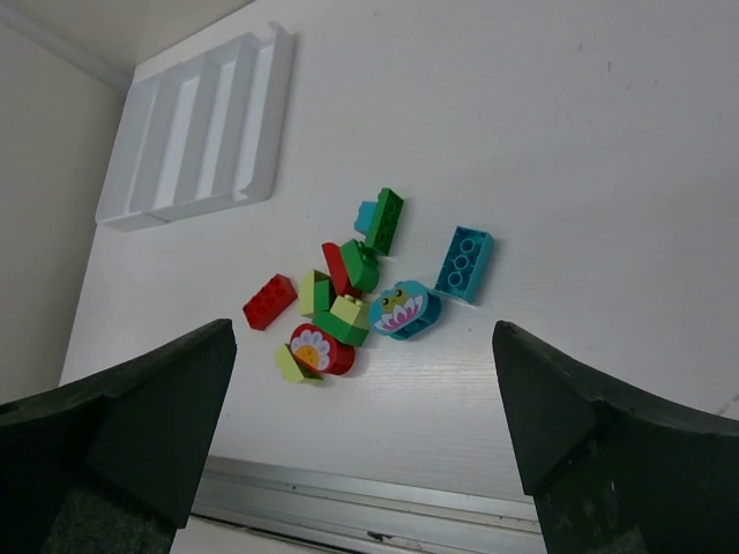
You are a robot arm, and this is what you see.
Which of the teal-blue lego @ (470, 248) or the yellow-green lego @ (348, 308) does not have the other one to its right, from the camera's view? the teal-blue lego
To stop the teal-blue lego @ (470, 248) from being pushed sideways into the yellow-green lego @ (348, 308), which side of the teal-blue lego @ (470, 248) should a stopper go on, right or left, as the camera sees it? left
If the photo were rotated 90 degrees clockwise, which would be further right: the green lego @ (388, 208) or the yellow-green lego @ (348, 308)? the green lego
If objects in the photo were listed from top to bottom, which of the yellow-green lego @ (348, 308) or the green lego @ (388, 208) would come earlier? the green lego
